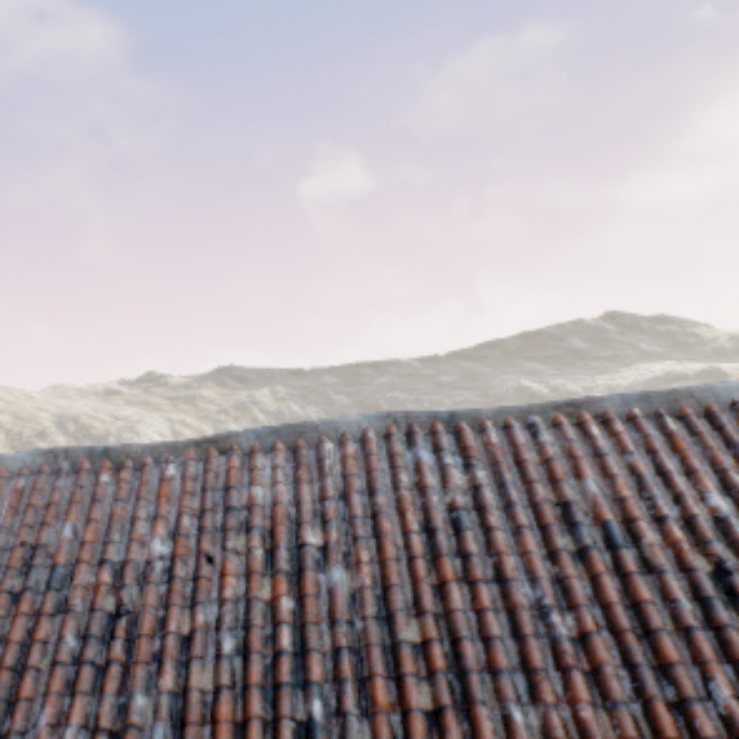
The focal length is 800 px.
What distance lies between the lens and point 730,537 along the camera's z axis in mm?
5836

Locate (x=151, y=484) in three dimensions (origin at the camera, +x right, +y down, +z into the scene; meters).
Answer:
(-1.83, 0.97, 6.44)

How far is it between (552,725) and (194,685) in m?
2.07

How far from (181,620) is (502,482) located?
2.55 metres

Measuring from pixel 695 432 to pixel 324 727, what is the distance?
3.64m

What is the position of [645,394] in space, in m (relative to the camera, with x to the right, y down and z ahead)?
(2.07, 0.20, 6.90)

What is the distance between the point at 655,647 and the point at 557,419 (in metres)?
2.04

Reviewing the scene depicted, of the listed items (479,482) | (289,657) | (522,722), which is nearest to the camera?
(522,722)

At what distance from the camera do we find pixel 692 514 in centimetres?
596

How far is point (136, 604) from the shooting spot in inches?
216

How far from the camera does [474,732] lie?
474 cm

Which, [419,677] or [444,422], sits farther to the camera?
[444,422]

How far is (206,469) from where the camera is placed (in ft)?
21.2

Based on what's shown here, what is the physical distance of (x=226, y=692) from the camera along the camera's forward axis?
16.1ft

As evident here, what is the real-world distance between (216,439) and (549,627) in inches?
116

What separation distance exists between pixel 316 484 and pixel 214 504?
822mm

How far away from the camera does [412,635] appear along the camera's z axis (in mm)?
5253

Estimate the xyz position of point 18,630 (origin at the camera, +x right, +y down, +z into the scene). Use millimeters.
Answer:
(-2455, 1834, 5252)

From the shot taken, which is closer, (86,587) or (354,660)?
(354,660)

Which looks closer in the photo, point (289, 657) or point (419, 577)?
point (289, 657)

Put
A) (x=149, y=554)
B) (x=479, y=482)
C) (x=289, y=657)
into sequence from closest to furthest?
1. (x=289, y=657)
2. (x=149, y=554)
3. (x=479, y=482)

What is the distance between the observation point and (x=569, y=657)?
508cm

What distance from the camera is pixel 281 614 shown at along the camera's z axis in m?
5.33
